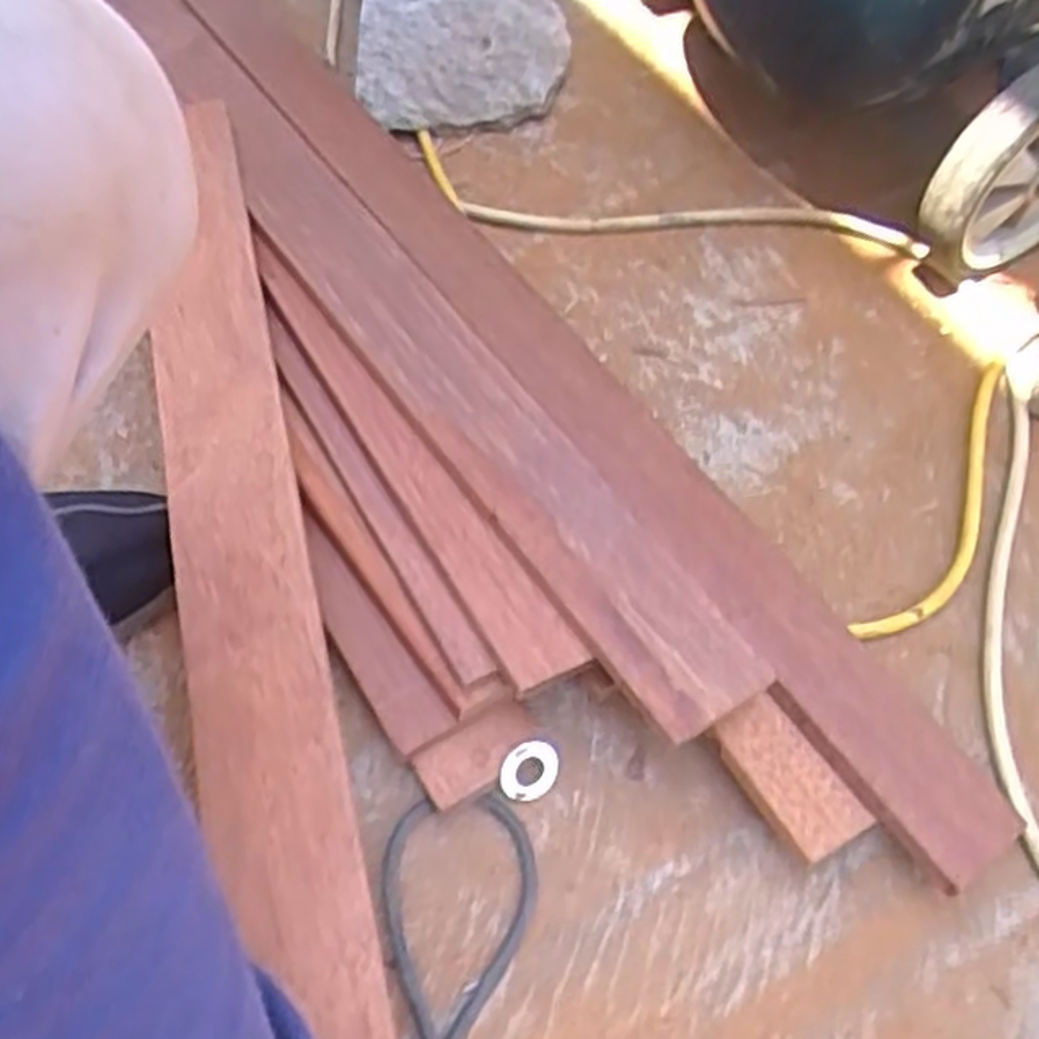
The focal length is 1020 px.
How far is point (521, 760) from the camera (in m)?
0.52
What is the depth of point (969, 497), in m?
0.59
